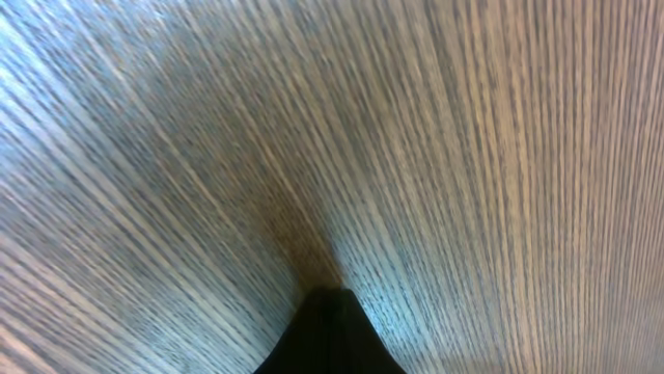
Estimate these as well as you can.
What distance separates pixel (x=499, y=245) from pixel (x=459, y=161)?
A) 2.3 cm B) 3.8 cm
B
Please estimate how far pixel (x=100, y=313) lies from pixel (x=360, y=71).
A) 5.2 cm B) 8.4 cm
B
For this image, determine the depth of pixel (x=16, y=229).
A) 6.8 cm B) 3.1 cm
A
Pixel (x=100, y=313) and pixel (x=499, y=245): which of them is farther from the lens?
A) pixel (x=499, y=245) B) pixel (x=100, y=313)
A
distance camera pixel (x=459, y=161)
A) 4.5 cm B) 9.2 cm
B
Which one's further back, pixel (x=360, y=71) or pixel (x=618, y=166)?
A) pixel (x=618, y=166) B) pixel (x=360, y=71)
A
